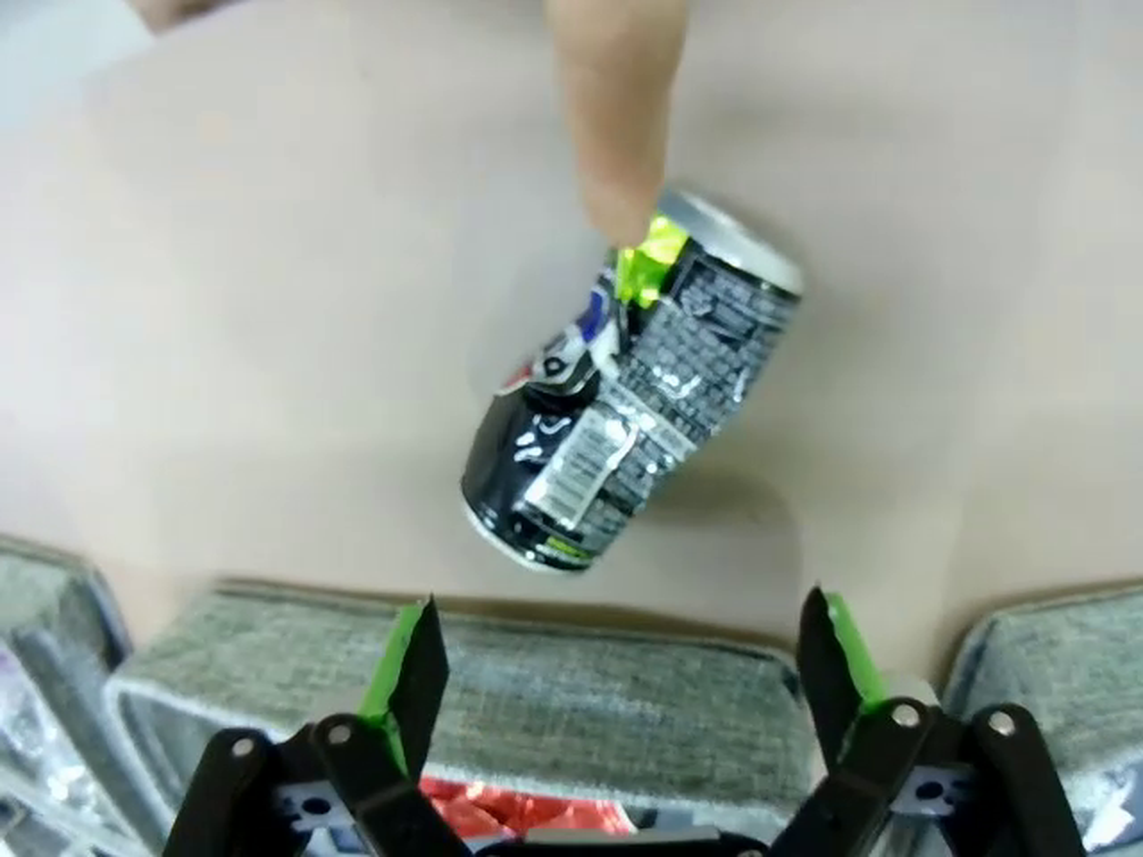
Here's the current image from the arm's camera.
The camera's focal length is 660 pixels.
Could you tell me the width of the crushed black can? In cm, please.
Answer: 5.1 centimetres
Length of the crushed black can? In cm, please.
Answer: 11.0 centimetres
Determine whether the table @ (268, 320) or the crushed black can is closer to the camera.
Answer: The crushed black can
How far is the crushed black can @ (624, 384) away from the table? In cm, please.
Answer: 14.7 centimetres
